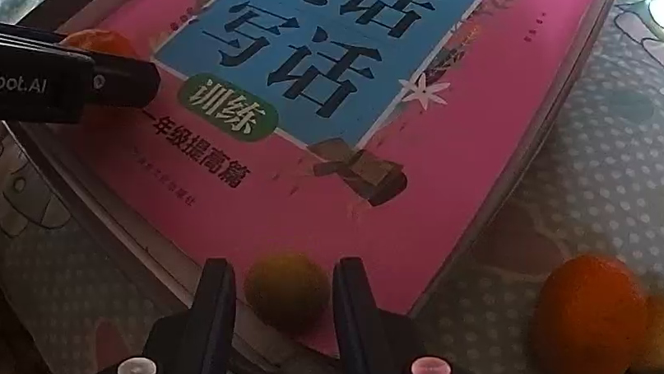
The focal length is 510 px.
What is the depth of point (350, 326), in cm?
9.1
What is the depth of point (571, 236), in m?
0.15
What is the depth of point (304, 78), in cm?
20.2
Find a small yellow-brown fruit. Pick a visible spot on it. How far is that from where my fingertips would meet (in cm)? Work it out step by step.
Where the fingertips would meet: at (292, 282), depth ≈ 12.9 cm
Small yellow-brown fruit: at (286, 290), depth ≈ 13.3 cm
Forward = object depth - fingertip depth = 13.3 - 12.9 = 0.4 cm
Right of the fingertips ≈ -0.1 cm
Down from the fingertips ≈ 0.3 cm
Total distance = sqrt(forward^2 + right^2 + down^2) = sqrt(0.4^2 + (-0.1)^2 + 0.3^2) = 0.5 cm
